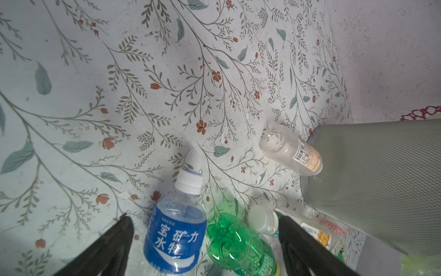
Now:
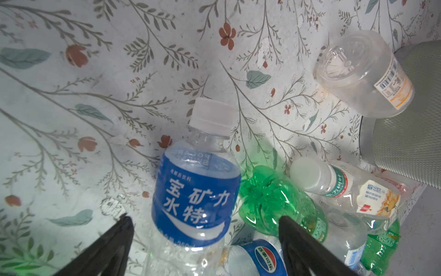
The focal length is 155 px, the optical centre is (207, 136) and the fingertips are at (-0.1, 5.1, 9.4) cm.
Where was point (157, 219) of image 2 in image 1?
[148, 254]
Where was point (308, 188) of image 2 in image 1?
[259, 230]
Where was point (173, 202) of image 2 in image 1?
[161, 241]
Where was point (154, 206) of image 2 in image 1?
[146, 244]
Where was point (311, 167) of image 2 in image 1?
[260, 214]
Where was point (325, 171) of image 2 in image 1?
[270, 217]
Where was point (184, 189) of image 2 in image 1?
[169, 231]
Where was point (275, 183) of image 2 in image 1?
[232, 227]
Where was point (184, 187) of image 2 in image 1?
[170, 230]
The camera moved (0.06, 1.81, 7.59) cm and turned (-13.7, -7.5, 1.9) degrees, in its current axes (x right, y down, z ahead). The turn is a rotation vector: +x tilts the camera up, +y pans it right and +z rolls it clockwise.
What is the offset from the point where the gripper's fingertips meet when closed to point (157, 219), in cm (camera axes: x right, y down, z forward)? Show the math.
In image 1: (148, 254)
Lens distortion: small
Without the rotation = (148, 254) rotated by (13.7, 7.5, -1.9) degrees = (179, 202)
Shift in x = 179 − 157 = 22 px
Pixels from centre = 179 − 207 = -28 px
Depth = (focal length × move right − pixels from centre × move ahead) ÷ shift = (155 × 0.06 − (-28) × 7.59) ÷ 22 = (9.3 − (-212.52)) ÷ 22 = 221.82 ÷ 22 = 10.1 cm
Right of the camera ≈ -3.3 cm
Down from the camera ≈ 5.0 cm
From the fingertips = (right, down, depth) − fingertips = (-3.3, 5.0, 10.1) − (-0.1, 5.1, 9.4) = (-3.2, -0.1, 0.7) cm
If I closed now, would that point be between the fingertips? maybe
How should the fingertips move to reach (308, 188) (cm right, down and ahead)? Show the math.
In image 1: (259, 230)
Lens distortion: small
Without the rotation = (259, 230) rotated by (13.7, 7.5, -1.9) degrees = (278, 186)
Shift in x = 278 − 308 = -30 px
Pixels from centre = 278 − 207 = 71 px
Depth = (focal length × move right − pixels from centre × move ahead) ÷ shift = (155 × 0.06 − 71 × 7.59) ÷ (-30) = (9.3 − 538.89) ÷ (-30) = -529.59 ÷ (-30) = 17.7 cm
Right of the camera ≈ 11.6 cm
Down from the camera ≈ 5.6 cm
From the fingertips = (right, down, depth) − fingertips = (11.6, 5.6, 17.7) − (-0.1, 5.1, 9.4) = (11.7, 0.5, 8.3) cm
If I closed now, would that point be between the fingertips? no
